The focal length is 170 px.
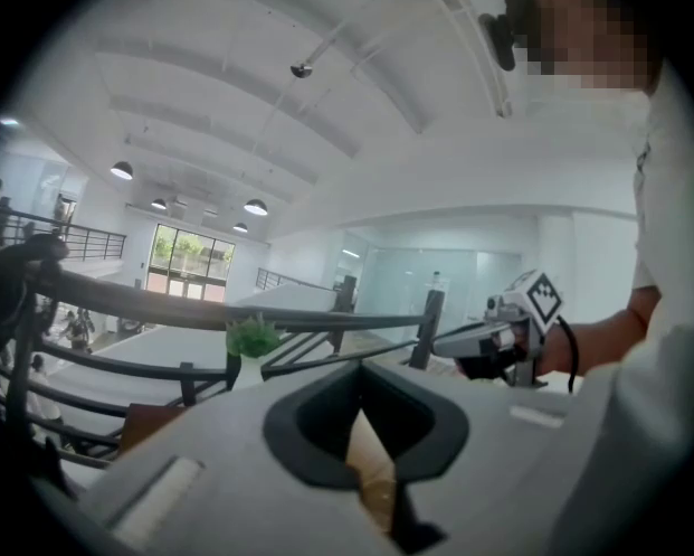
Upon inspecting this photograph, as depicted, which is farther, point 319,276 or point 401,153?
point 319,276

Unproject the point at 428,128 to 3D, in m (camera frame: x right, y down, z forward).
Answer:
(1.168, -2.211, 1.817)

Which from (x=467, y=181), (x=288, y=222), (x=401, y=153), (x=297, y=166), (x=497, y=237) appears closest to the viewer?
(x=467, y=181)

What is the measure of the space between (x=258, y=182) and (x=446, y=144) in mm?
4578

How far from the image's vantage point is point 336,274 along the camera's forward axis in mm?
3877

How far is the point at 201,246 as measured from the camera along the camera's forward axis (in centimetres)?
506.4

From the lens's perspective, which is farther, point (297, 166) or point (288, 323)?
point (297, 166)

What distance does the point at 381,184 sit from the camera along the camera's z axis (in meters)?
2.317

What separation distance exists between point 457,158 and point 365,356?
2276 mm

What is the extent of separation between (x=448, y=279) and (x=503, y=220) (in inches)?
64.95

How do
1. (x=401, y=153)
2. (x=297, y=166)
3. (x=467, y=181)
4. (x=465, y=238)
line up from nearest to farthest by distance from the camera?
1. (x=467, y=181)
2. (x=401, y=153)
3. (x=465, y=238)
4. (x=297, y=166)

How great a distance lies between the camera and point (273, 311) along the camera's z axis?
1.759ft

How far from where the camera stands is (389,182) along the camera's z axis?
2.207 m

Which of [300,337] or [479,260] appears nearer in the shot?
[300,337]

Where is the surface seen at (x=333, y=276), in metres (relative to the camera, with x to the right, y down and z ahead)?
(-0.288, -0.025, 3.628)

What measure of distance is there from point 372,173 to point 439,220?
6.249ft

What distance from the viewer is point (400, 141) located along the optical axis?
218.5 centimetres

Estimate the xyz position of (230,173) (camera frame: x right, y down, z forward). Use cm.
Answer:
(-312.7, -275.7, 360.4)

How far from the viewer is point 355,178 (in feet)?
9.232

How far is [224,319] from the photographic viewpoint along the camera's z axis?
1.392 ft

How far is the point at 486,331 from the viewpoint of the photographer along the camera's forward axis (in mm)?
167

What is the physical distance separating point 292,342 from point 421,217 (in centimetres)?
231.9

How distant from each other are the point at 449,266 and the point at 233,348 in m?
3.825
